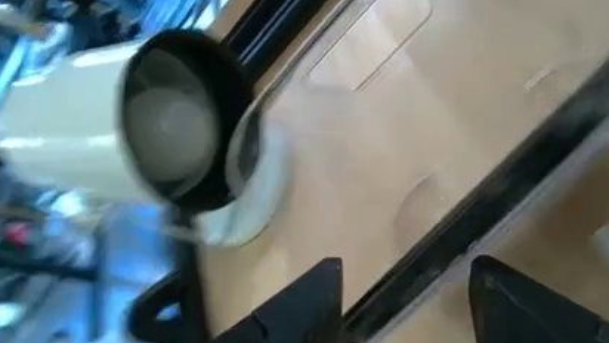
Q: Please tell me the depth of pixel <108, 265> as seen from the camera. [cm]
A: 259.5 cm
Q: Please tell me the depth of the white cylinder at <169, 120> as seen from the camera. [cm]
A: 30.3 cm
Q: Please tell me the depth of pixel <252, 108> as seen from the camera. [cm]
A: 32.2 cm
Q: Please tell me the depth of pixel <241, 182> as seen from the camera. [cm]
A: 32.6 cm
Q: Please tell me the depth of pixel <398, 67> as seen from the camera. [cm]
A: 32.5 cm
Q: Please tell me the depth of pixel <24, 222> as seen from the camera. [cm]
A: 306.5 cm
